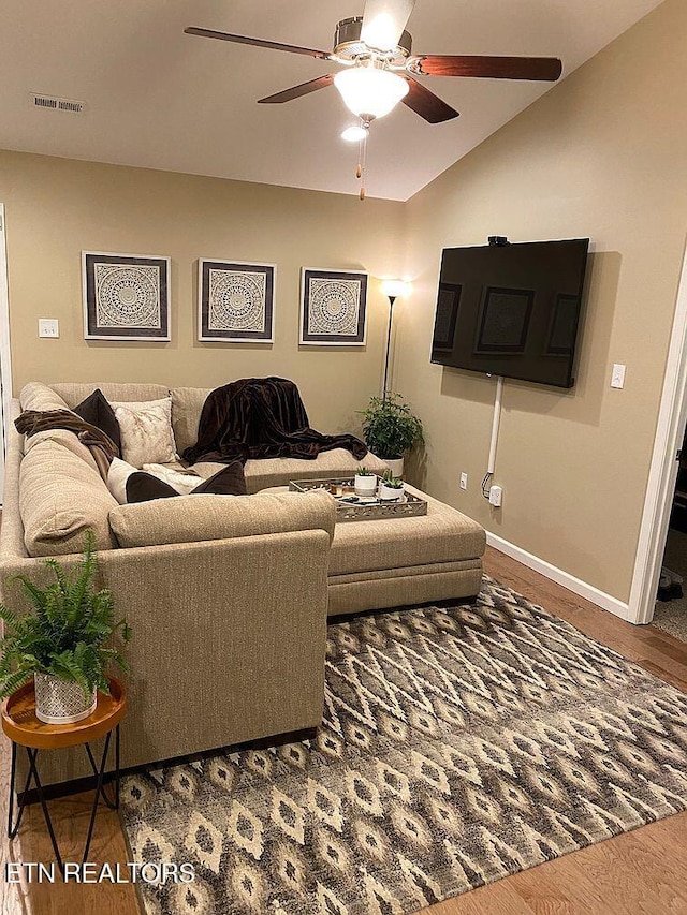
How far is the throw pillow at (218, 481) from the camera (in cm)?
259.2
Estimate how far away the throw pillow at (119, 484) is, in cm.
265.4
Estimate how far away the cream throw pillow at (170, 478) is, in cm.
305.1
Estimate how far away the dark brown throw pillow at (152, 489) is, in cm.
239.3
